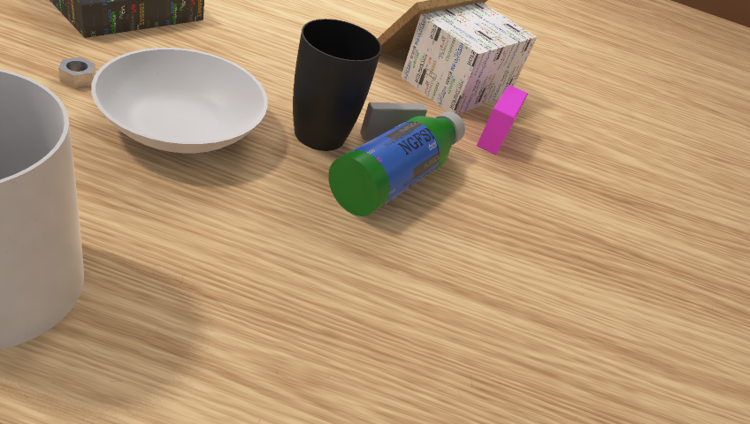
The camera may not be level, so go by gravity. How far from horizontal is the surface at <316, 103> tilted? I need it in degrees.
86
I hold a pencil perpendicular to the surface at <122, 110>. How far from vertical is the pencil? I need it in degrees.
38
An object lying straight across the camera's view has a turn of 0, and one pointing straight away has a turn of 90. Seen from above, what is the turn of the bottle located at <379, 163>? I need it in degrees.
51
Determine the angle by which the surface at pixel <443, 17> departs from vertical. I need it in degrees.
90
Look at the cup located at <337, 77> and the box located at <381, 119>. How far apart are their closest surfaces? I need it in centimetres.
1
